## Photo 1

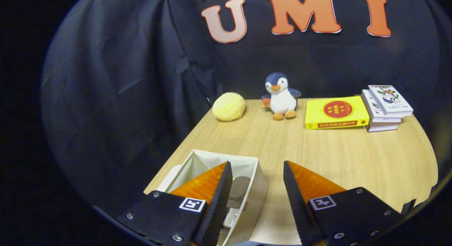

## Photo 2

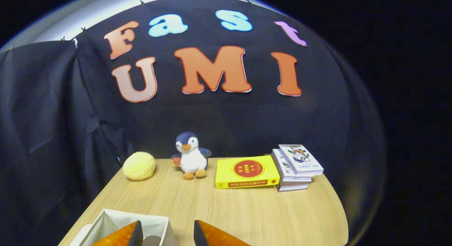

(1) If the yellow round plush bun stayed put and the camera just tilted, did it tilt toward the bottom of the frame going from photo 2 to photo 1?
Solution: Yes
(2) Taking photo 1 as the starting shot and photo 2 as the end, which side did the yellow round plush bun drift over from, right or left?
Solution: Right
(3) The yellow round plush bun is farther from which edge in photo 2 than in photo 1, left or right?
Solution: Right
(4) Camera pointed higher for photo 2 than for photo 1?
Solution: Yes
